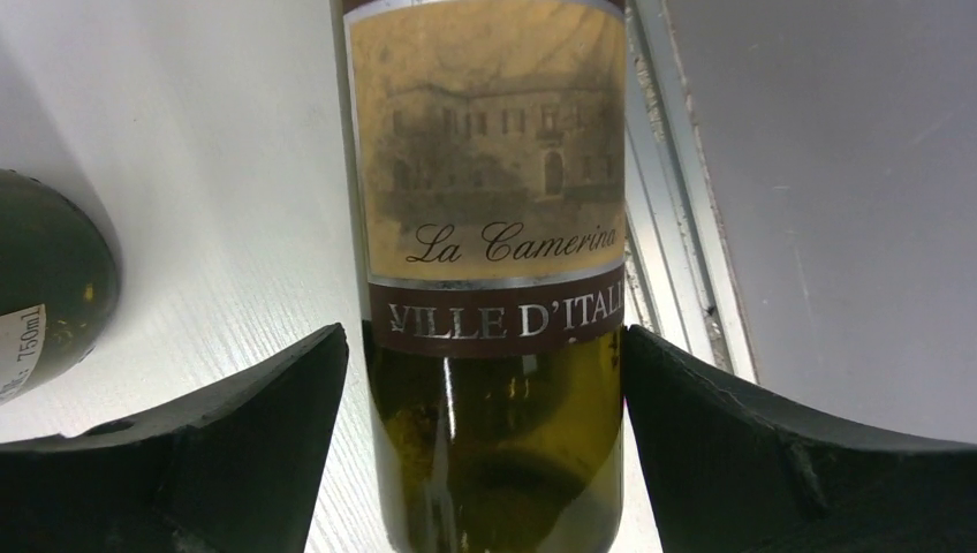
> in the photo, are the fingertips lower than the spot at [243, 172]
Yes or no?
yes
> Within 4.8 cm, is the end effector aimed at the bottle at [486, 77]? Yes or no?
no
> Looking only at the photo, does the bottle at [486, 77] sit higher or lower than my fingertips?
higher
